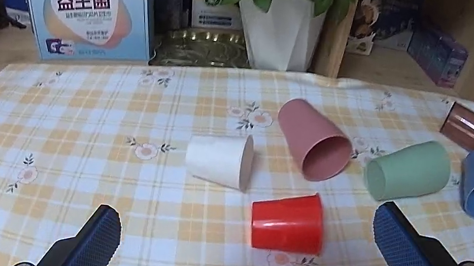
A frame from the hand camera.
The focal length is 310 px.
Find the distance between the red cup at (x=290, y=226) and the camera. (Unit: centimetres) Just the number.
27.4
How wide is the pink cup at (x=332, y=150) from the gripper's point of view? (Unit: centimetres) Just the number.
6.3
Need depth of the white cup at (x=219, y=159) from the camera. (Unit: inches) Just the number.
13.1
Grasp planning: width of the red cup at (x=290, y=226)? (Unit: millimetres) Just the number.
66
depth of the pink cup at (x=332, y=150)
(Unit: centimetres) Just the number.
40.1
